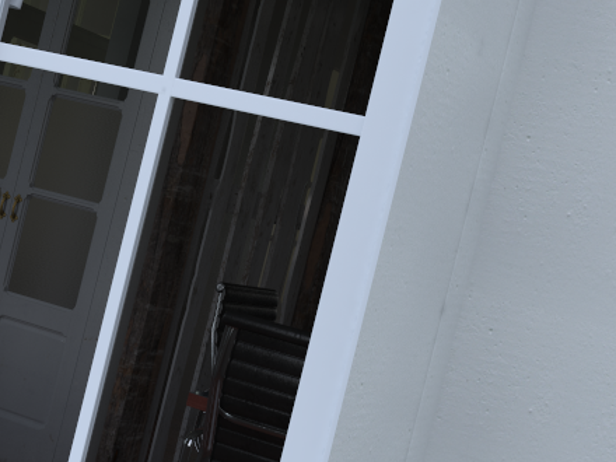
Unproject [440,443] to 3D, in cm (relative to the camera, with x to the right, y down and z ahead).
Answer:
(15, 24, 141)

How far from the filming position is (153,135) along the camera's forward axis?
1.51 metres

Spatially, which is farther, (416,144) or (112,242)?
(112,242)

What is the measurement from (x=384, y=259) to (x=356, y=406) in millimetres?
148

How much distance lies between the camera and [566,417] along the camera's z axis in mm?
1347

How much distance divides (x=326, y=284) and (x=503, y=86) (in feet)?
0.98

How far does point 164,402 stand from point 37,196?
1.05 m

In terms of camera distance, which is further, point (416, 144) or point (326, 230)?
point (326, 230)

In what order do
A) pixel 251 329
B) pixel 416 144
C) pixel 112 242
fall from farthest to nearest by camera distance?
pixel 112 242 → pixel 251 329 → pixel 416 144

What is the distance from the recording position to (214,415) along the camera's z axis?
3.41 meters

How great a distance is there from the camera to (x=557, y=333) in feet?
4.47

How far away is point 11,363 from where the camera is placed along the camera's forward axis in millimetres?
5316

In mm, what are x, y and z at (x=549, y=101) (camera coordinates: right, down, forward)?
(275, -148, 1397)

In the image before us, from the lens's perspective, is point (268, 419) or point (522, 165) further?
point (268, 419)

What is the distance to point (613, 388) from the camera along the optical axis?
4.35 ft

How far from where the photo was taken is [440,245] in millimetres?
1317

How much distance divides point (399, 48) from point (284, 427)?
210 centimetres

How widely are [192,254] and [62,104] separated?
0.93 m

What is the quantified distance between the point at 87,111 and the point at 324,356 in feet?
13.4

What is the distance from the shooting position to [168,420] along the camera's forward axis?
5.08 metres

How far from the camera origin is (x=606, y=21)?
138 cm

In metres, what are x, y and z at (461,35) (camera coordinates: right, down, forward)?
(0.15, -0.20, 1.24)

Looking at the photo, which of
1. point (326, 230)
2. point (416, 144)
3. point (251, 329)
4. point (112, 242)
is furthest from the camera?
point (326, 230)
